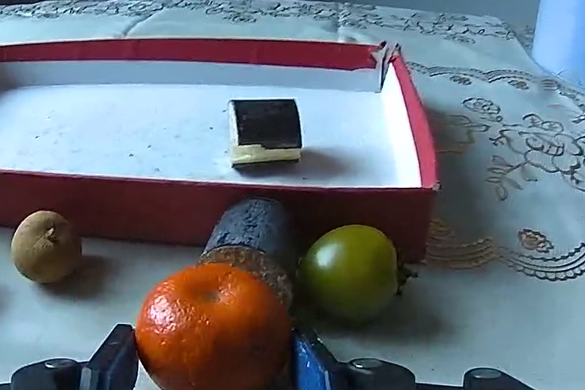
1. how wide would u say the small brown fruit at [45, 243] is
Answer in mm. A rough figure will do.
~28 millimeters
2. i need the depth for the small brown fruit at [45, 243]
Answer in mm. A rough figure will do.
~203 millimeters
